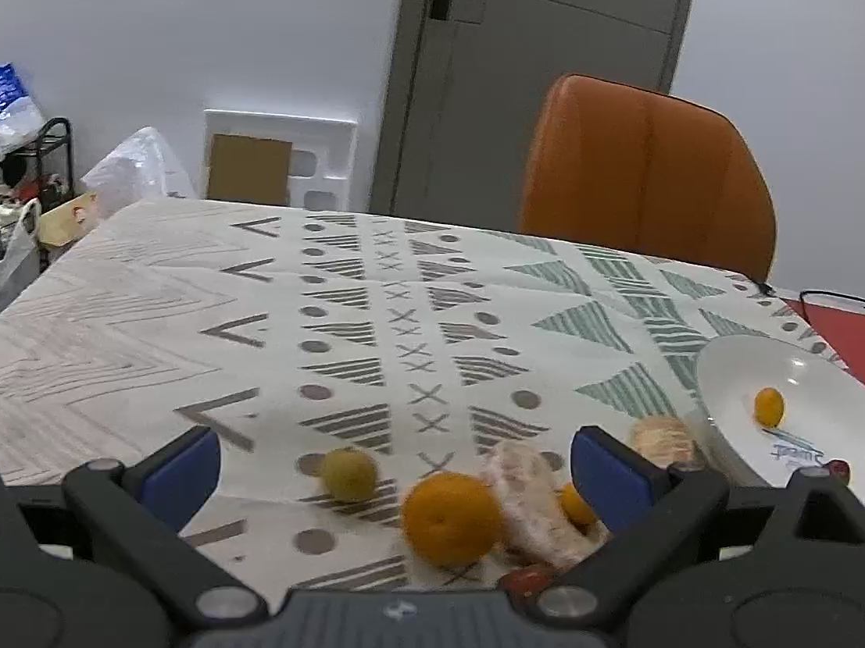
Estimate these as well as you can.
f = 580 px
depth of the white plate
A) 0.637m
B) 1.164m
C) 0.349m
C
distance from camera to the small yellow fruit at pixel 349,473?
A) 0.157m
B) 0.256m
B
How wide is the small yellow fruit at pixel 349,473, for grasping purposes?
A) 0.026m
B) 0.006m
C) 0.016m
D) 0.010m
A
